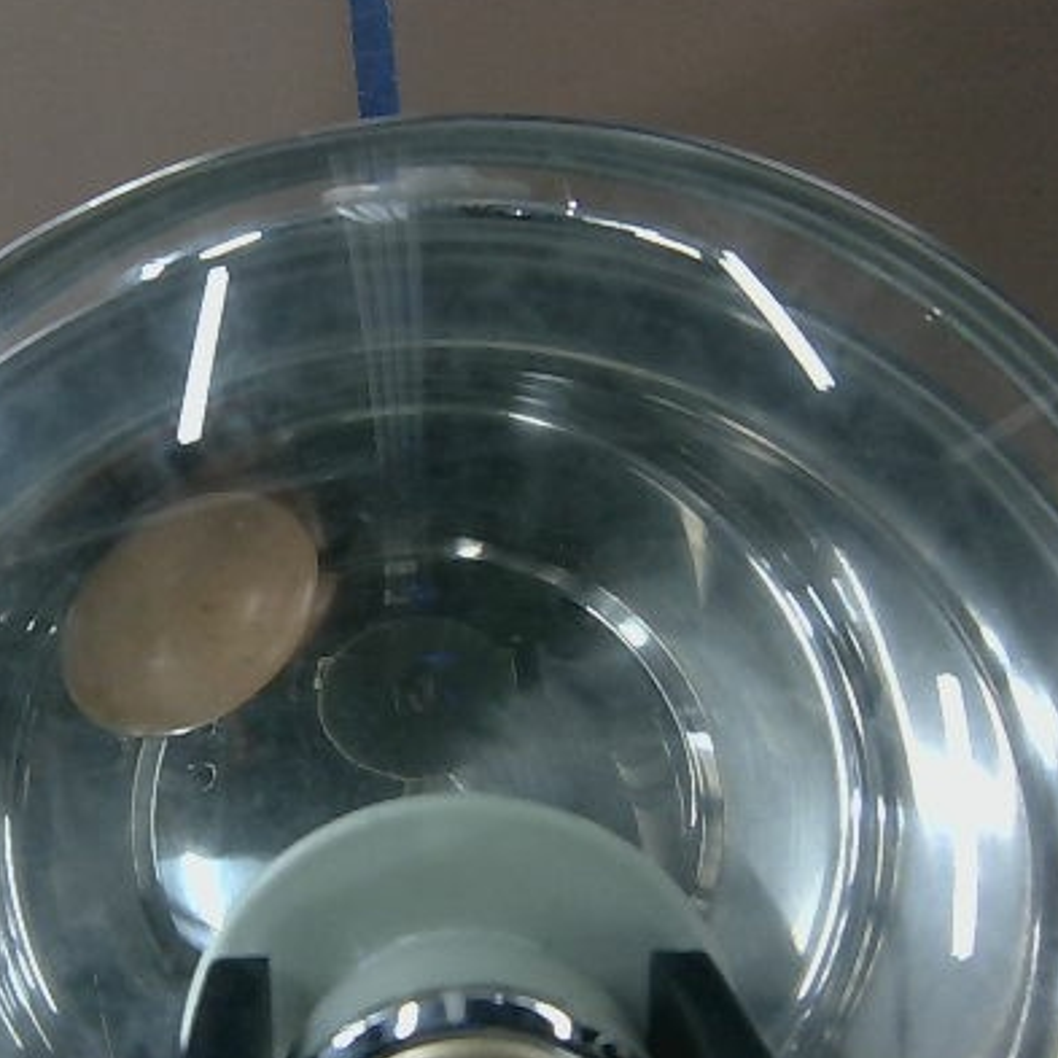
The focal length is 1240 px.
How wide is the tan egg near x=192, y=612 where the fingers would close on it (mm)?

41

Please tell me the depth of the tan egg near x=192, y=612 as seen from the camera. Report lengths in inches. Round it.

10

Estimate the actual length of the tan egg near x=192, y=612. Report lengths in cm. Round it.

6

